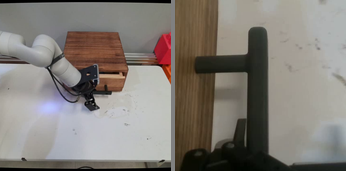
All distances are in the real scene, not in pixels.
Can you estimate how far the spot at pixel column 261, row 30 is from the spot at pixel column 317, row 136?
Answer: Approx. 110 millimeters.
Depth to the spot at pixel column 227, row 84, please.
Answer: Approx. 242 millimeters.
How far away does the spot at pixel column 230, row 19 sit from the point where this was shot?
Answer: Approx. 262 millimeters.
Estimate, in the real 3D scene, the distance from the spot at pixel column 214, row 42 to the spot at pixel column 212, row 141.
Answer: Approx. 97 millimeters.
Estimate how far from the lens the spot at pixel column 212, row 141 is.
Answer: Approx. 228 millimeters.
